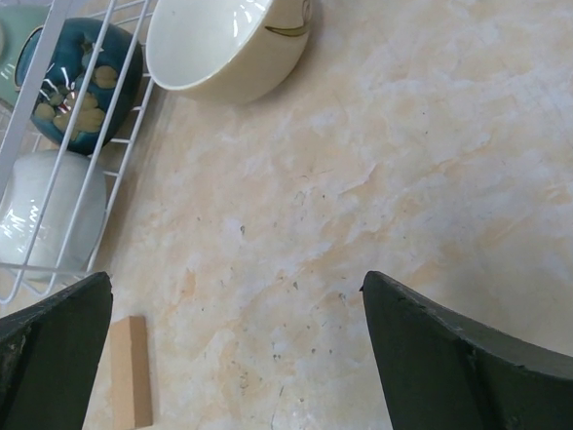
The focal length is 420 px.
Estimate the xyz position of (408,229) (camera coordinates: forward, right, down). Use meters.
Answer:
(0.212, 0.059, 0.007)

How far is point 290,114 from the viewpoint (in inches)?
10.89

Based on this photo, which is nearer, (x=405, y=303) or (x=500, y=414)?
(x=500, y=414)

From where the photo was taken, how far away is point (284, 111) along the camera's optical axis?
281mm

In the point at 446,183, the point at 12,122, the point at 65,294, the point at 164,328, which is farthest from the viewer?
the point at 164,328

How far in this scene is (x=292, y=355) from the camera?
0.750ft

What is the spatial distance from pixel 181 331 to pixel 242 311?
0.178 feet

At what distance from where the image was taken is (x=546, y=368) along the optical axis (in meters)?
0.072

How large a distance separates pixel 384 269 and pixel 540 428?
0.150m

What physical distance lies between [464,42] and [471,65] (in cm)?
1.5

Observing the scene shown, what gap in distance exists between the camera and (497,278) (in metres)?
0.185

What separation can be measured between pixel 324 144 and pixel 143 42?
0.270 m

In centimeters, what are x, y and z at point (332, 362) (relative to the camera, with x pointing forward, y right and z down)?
(21.5, 2.3, 7.5)

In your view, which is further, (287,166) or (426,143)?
(287,166)

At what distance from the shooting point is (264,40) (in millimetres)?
227

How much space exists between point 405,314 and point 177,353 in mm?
206

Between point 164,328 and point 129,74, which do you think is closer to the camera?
point 164,328

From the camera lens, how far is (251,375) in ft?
0.786

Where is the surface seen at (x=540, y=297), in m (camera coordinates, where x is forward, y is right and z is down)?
(0.174, 0.100, 0.033)

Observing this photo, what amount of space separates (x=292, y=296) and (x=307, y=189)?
6.3cm

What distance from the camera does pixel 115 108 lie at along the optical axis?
330 millimetres

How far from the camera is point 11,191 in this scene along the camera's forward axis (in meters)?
0.297

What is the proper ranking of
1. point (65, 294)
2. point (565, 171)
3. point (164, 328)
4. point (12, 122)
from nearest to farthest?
1. point (65, 294)
2. point (565, 171)
3. point (12, 122)
4. point (164, 328)
